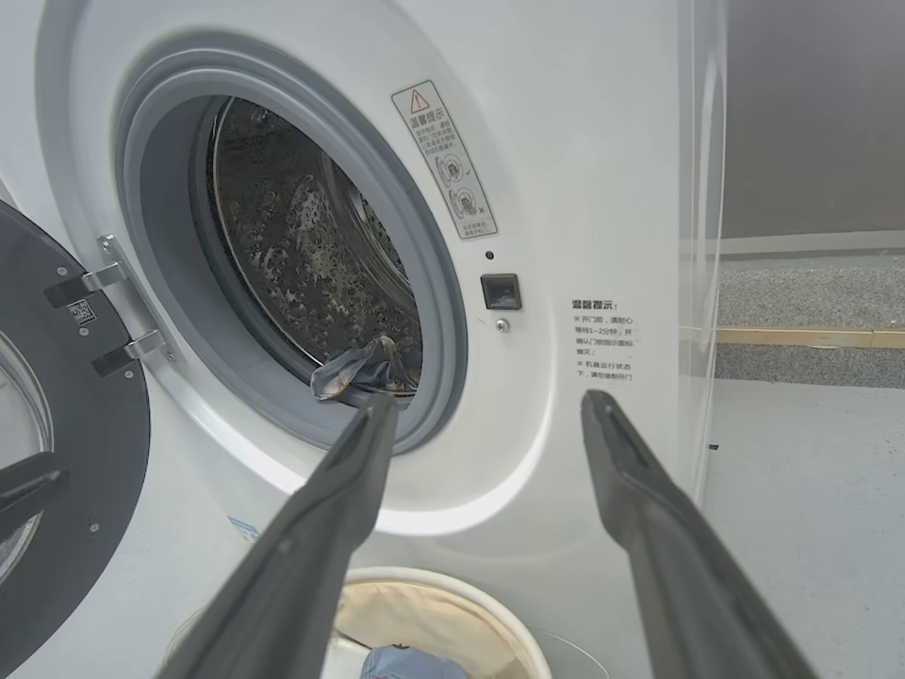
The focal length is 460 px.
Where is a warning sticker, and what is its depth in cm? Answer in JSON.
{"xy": [419, 102], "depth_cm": 23.2}
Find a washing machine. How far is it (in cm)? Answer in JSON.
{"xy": [393, 180], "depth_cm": 26.1}
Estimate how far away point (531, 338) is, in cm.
27.6
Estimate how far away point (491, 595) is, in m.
0.41
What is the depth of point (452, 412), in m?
0.35
